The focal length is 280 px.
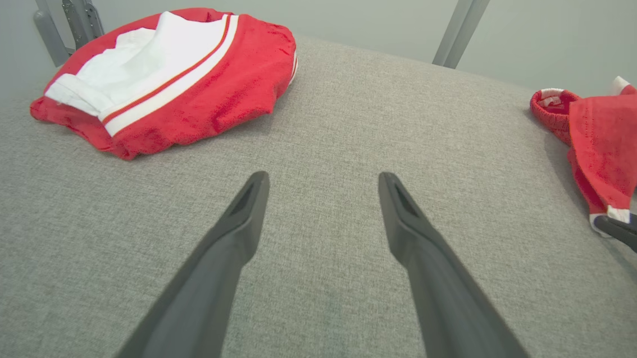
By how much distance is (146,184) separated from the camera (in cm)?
17.8

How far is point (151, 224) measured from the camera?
0.535ft

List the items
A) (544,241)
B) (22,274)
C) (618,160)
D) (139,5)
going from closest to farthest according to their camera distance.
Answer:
(22,274) → (544,241) → (618,160) → (139,5)

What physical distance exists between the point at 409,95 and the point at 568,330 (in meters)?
0.238

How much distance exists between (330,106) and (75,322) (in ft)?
0.768

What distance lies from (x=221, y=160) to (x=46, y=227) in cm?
10.7

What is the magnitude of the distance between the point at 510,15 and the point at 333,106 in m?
0.630

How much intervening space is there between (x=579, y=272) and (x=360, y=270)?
0.499 feet

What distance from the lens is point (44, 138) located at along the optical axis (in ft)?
0.629

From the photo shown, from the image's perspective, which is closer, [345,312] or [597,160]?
[345,312]

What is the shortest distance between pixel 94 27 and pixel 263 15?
50.4 cm

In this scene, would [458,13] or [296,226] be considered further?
[458,13]

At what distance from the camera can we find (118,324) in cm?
13.1

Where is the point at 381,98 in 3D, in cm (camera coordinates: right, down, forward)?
(6.7, -8.6, 28.8)

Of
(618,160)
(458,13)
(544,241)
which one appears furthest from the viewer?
(458,13)

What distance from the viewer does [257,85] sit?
0.211 metres

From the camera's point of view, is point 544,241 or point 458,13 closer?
point 544,241

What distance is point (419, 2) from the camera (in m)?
0.613

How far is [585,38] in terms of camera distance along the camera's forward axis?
609 mm

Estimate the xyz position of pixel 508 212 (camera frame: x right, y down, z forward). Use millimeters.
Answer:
(142, 25, 205)

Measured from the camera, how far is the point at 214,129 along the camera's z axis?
0.672 feet

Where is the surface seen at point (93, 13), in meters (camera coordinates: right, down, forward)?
(-0.634, -0.466, 0.716)

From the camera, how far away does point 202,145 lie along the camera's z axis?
0.676ft
